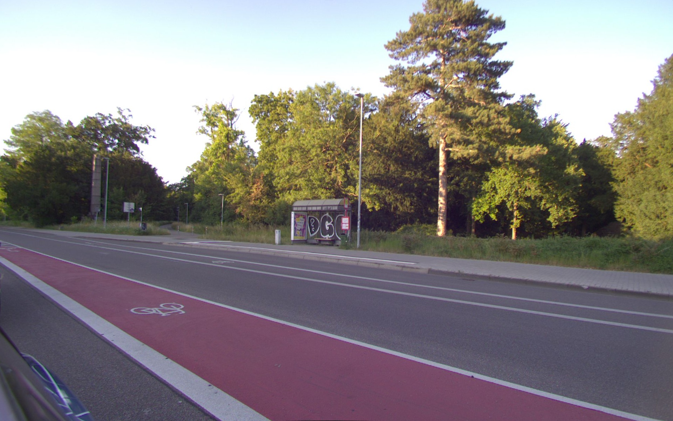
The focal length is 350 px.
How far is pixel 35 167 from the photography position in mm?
53451

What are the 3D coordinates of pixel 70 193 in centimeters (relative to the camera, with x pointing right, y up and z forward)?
(-4117, 247, 5517)

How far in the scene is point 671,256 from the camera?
12.0 metres

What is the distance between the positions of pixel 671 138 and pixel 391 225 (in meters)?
27.0

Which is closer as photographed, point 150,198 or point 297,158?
point 297,158

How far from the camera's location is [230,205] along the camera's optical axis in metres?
43.6

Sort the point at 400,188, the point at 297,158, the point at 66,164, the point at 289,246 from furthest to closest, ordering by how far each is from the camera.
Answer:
the point at 66,164 > the point at 400,188 > the point at 297,158 > the point at 289,246

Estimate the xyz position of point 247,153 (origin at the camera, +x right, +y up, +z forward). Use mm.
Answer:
(-15515, 9999, 64914)

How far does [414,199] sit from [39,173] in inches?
2320

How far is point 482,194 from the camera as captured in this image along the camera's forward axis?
4156 centimetres

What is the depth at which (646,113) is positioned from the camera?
35074 millimetres

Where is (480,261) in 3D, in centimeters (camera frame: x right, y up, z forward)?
(636, -215, 1489)

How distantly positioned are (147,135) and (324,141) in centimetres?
5278

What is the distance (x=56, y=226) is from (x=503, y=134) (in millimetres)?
61963

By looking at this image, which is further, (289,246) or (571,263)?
(289,246)

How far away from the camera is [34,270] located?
10.3 metres

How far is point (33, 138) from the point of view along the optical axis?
6184 centimetres

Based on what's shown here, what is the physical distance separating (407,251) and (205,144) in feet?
174

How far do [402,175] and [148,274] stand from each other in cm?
4093

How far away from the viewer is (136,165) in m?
61.4

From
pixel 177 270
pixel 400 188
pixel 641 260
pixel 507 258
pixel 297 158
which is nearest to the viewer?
pixel 177 270

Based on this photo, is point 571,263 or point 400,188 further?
point 400,188

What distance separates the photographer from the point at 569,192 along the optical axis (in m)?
36.2
